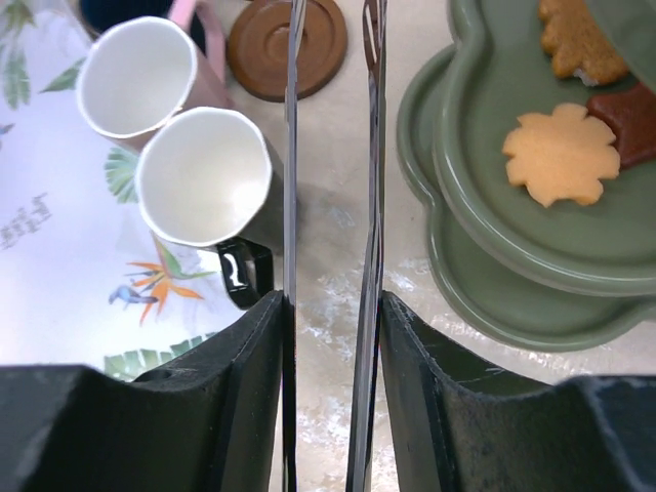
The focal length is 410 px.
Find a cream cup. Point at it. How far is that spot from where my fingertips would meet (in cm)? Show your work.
Where the fingertips would meet: pixel (332, 300), depth ≈ 14.9 cm
Cream cup: pixel (206, 179), depth ≈ 25.1 cm
Ahead = object depth - fingertip depth = 25.1 - 14.9 = 10.2 cm
Right of the fingertips ≈ -7.9 cm
Down from the fingertips ≈ -6.3 cm
Distance = √(ahead² + right² + down²) = √(10.2² + (-7.9)² + (-6.3)²) = 14.4 cm
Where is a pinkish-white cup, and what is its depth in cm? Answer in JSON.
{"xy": [134, 77], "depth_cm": 27.2}
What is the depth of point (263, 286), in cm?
24.8
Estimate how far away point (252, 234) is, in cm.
23.8
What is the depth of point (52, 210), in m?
0.36
